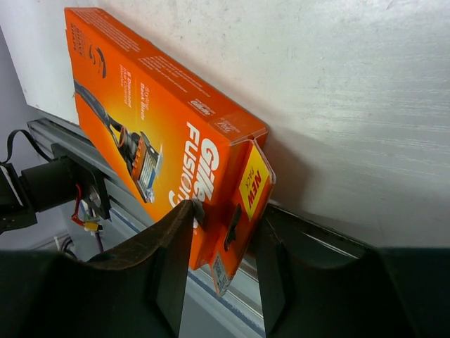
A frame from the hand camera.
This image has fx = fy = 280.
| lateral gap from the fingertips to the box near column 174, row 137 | 2.1 cm left. |
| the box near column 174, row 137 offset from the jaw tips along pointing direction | 1.6 cm. |
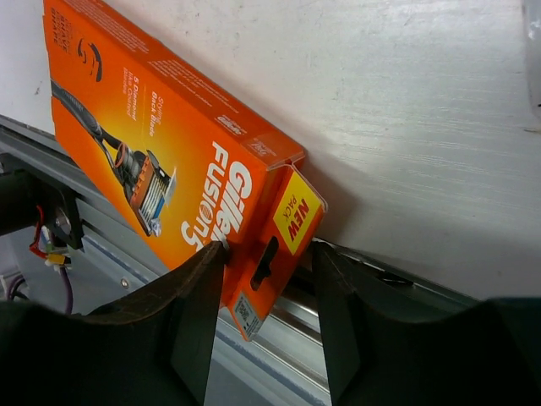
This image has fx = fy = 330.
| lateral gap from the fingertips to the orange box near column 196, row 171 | 2.7 cm left. |
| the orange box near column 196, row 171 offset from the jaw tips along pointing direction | 1.8 cm. |
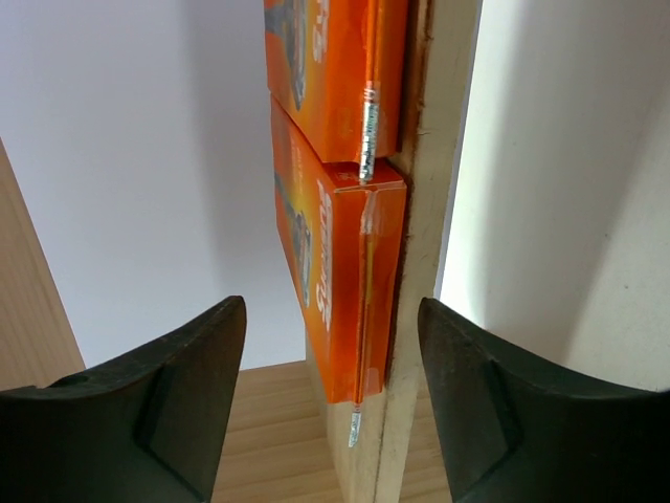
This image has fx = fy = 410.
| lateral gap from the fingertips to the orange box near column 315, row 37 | 0.3 cm left. |
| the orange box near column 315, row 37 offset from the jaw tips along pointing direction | 5.5 cm. |
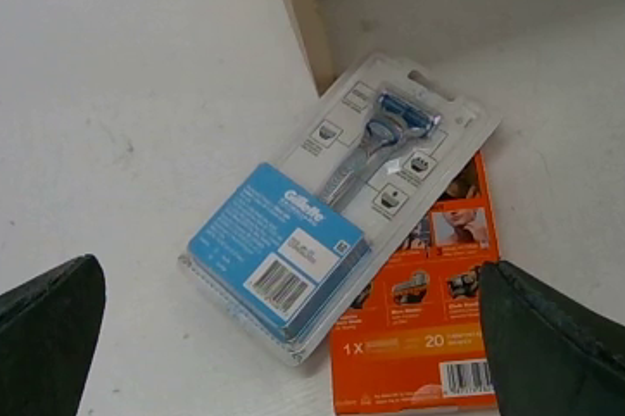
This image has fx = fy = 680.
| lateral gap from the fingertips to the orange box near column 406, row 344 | 5.2 cm right. |
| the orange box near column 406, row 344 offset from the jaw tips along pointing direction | 8.6 cm. |
